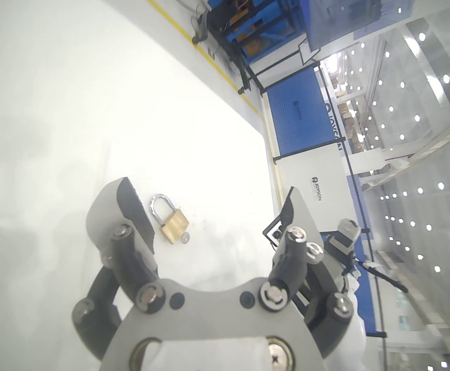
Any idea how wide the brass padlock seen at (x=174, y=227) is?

around 40 mm

